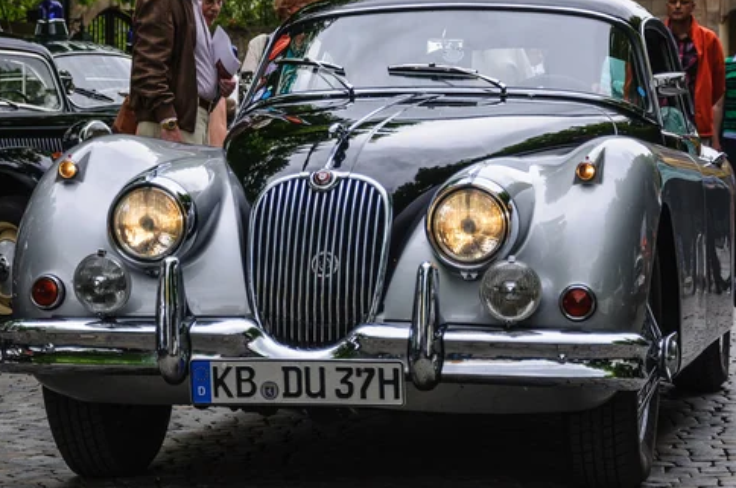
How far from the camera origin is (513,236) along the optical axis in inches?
210

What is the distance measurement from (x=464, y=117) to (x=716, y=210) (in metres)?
1.78

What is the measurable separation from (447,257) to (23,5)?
34071mm

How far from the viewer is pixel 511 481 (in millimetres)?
5961

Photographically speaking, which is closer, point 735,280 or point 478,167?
point 478,167

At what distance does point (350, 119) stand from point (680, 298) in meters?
1.27

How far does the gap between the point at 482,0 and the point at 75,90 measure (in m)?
6.86

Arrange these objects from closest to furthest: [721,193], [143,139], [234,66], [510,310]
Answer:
[510,310] < [143,139] < [721,193] < [234,66]

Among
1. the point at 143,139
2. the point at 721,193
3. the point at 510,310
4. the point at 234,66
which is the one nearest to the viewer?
the point at 510,310

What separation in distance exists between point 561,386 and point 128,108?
13.2 feet

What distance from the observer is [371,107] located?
6.36 metres

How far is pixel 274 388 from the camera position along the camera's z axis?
535 cm

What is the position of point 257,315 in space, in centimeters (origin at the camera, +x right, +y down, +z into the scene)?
(-33, 21, 548)

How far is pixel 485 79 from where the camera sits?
6.61 metres

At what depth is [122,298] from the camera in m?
5.56

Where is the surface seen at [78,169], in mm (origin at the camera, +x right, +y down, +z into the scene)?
(-934, -240, 5960)

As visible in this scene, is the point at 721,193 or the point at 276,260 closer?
the point at 276,260

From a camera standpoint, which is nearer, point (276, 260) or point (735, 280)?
point (276, 260)

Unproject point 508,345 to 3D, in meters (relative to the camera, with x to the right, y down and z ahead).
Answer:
(0.40, 0.29, 5.21)

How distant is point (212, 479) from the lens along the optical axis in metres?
6.03

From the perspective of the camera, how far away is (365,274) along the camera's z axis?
213 inches

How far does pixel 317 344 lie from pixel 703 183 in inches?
88.8

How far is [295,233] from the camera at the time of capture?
5.49 m
